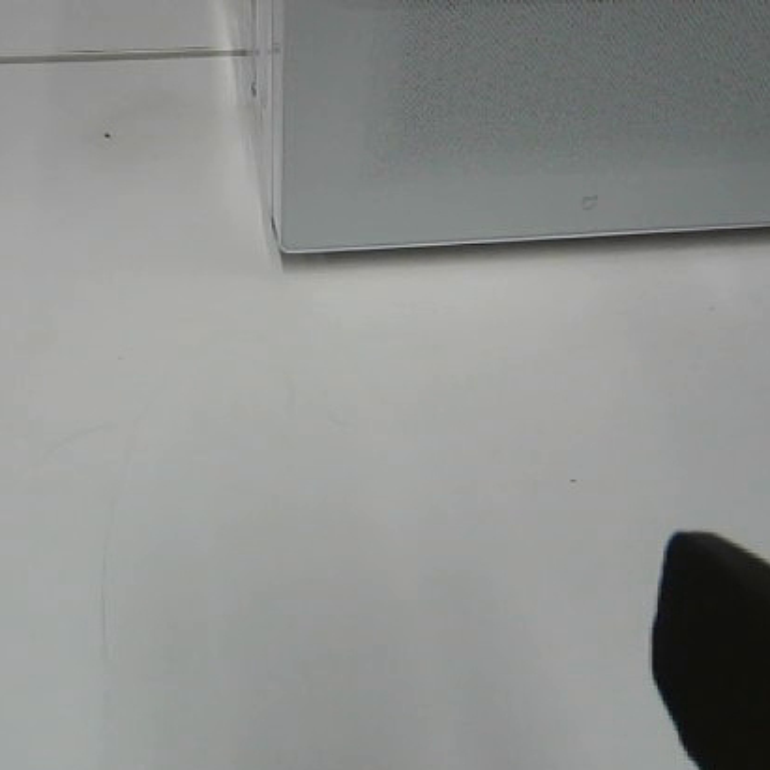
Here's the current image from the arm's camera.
end effector move to the microwave @ (x=420, y=122) (L/R, U/D, F/B): 7.3 cm right, then 4.0 cm up, then 41.3 cm forward.
